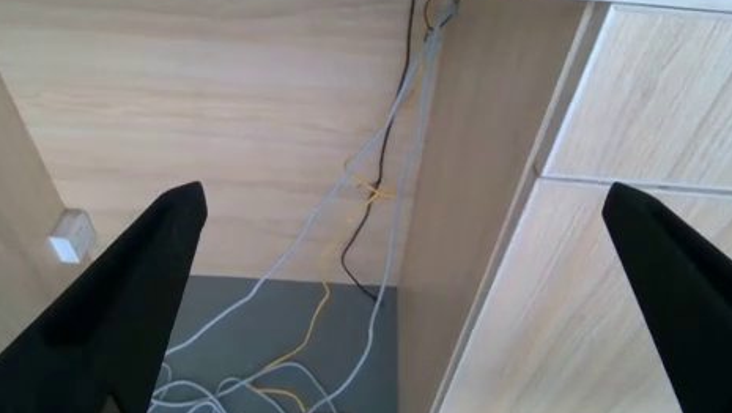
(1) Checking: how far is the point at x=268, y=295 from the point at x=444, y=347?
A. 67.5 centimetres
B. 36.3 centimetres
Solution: A.
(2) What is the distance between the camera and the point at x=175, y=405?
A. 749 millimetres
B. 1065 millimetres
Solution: B.
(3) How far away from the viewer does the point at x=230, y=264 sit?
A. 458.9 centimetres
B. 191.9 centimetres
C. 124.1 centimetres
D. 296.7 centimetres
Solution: C.
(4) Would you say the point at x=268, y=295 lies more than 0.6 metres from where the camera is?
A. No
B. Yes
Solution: B.
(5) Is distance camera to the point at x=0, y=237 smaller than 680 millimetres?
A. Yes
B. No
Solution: B.
